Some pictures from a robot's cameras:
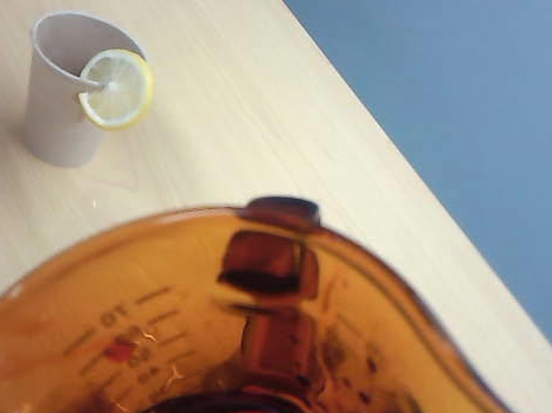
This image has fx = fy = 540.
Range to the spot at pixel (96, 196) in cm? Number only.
40.9
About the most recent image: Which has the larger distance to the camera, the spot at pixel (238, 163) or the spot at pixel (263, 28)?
spot at pixel (263, 28)
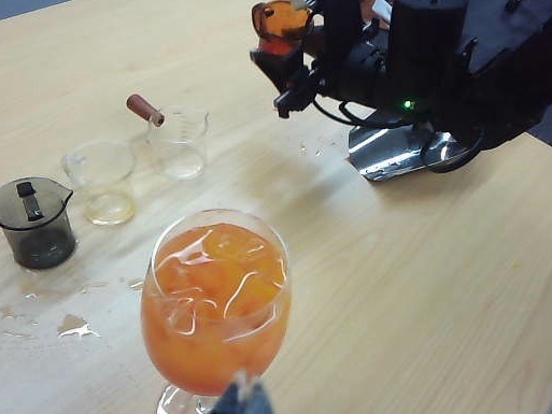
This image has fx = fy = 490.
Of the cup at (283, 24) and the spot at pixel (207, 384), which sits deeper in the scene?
cup at (283, 24)
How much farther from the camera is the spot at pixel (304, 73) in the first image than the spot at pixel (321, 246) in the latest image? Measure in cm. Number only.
18.9
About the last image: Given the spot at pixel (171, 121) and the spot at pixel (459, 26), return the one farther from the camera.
spot at pixel (171, 121)
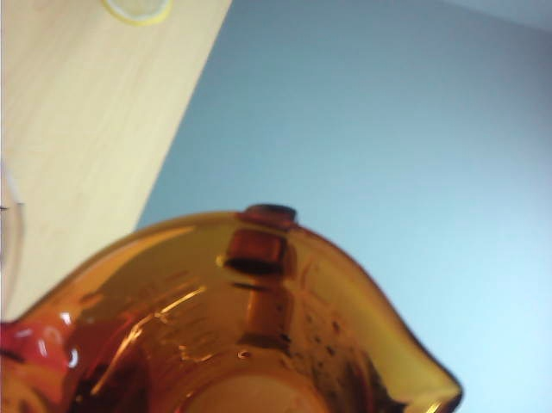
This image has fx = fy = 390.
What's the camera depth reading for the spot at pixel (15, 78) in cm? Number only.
32.1
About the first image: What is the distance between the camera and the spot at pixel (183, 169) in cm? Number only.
47.0
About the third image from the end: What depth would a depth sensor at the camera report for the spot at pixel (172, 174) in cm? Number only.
46.1
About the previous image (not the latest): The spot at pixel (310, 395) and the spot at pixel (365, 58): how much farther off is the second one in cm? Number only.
7.5
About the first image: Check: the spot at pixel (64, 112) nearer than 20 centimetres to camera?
No.
